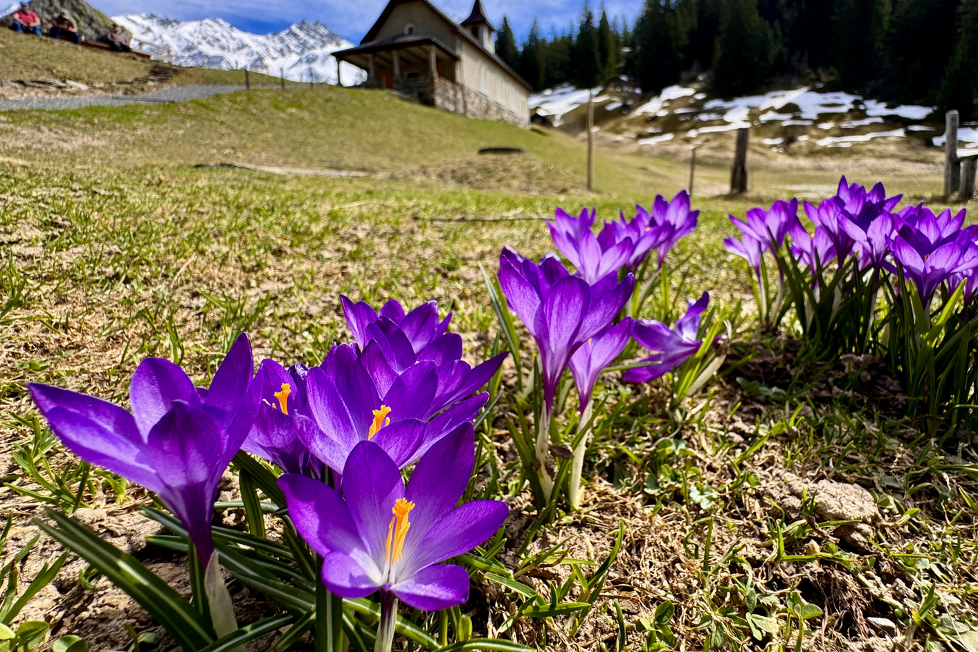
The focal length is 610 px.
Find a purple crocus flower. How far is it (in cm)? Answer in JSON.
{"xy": [163, 432], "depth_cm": 16.0}
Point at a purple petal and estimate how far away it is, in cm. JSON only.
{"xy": [189, 468], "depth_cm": 16.1}
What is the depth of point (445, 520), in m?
0.164
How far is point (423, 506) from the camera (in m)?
0.165
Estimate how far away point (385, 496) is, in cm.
16.3
